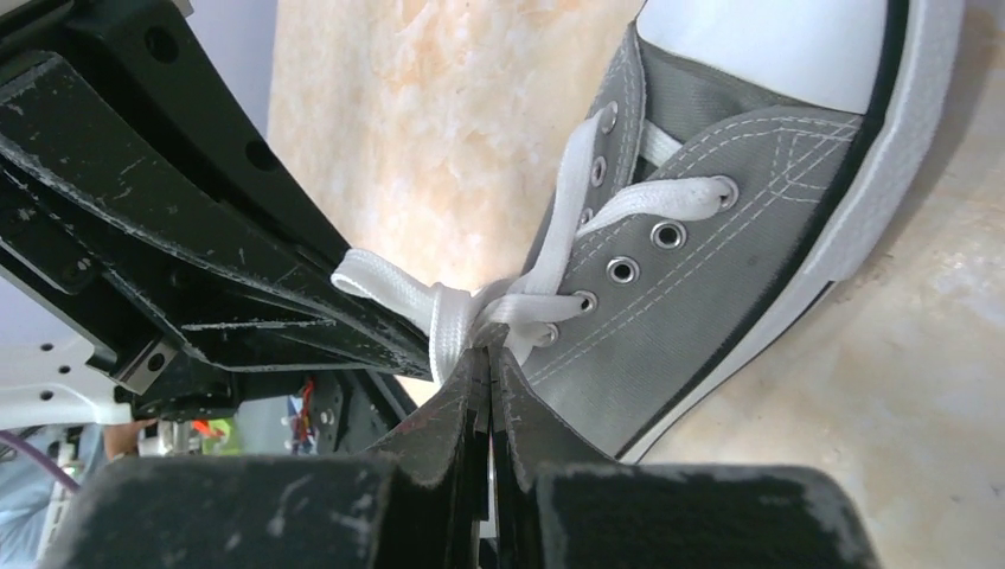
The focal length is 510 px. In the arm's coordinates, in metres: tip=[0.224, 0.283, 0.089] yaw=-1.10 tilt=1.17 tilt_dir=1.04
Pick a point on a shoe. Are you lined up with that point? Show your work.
Shoe: pixel (748, 145)
Spot straight below the gripper: (549, 353)
Gap right in the image ≈ 0.061 m
Gap up in the image ≈ 0.054 m
Image right, in the arm's axes = (cos(yaw), sin(yaw)) = (cos(-1.10), sin(-1.10)) = (0.454, -0.891)
Image up, in the arm's axes = (-sin(yaw), cos(yaw)) = (0.891, 0.454)
Move = gap right × image right + gap up × image up = 0.061 × (0.454, -0.891) + 0.054 × (0.891, 0.454) = (0.076, -0.030) m
Target = tip + move = (0.224, 0.283) + (0.076, -0.030) = (0.300, 0.253) m
Length of the move = √(0.076² + (-0.030)²) = 0.082 m
Lined up (within 0.02 m)? 0.082 ≥ 0.02, so no
